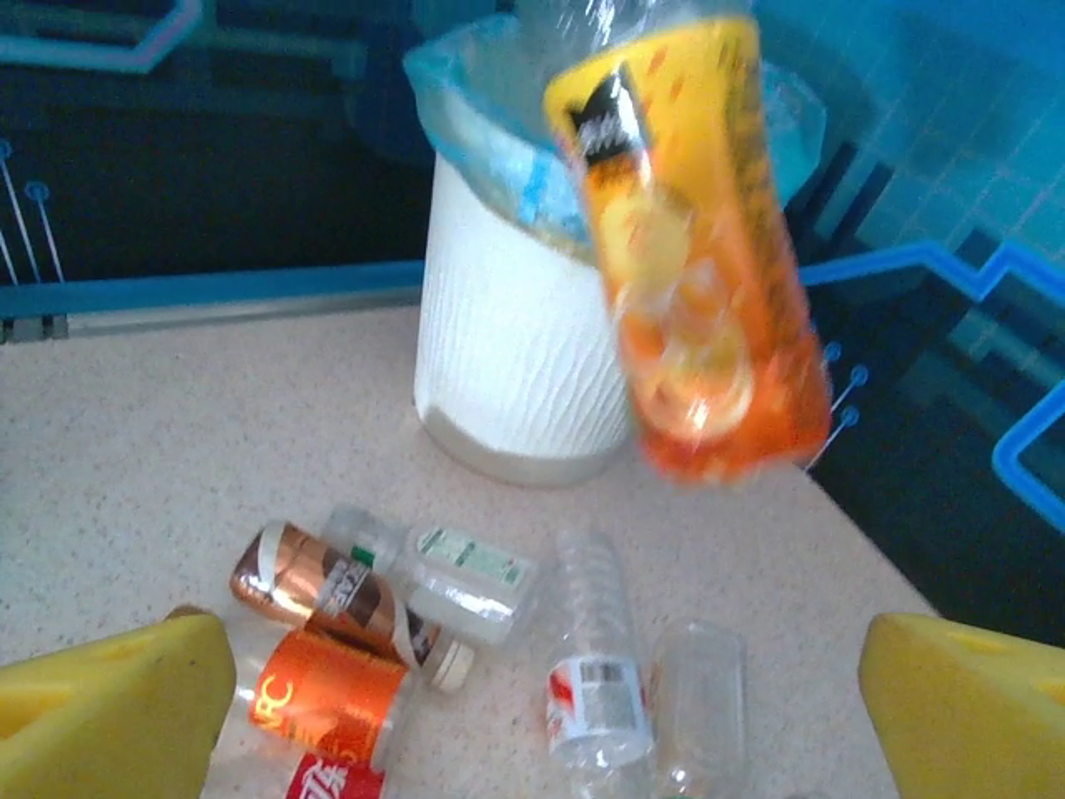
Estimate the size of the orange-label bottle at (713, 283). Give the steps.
Real size ≈ 12.1 cm
Edges: (642, 39), (765, 460)
Apparent size = √((765 - 642)² + (460 - 39)²) = 439 px
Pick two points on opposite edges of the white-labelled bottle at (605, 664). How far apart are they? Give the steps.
Real size ≈ 5.9 cm
Edges: (549, 664), (639, 664)
Apparent size = 639 - 549 = 90 px
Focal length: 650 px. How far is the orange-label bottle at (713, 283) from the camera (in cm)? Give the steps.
Distance = focal length × real size / apparent size = 650 × 12.1 / 439 = 17.9 cm
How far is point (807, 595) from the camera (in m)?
0.585
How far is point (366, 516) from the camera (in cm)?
48.0
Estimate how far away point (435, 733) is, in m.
0.419
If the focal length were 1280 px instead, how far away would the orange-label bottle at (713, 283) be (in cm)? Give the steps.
Distance = focal length × real size / apparent size = 1280 × 12.1 / 439 = 35.3 cm
